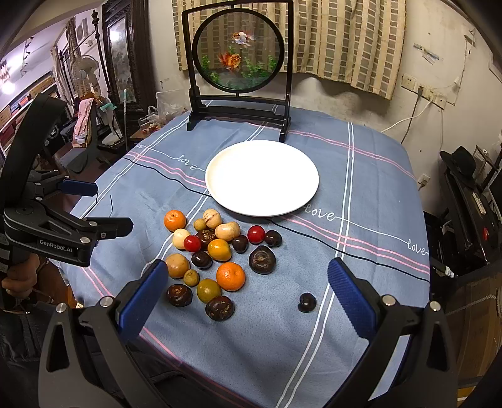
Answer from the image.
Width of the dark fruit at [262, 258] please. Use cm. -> ~4.6 cm.
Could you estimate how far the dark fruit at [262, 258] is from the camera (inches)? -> ~12.3 in.
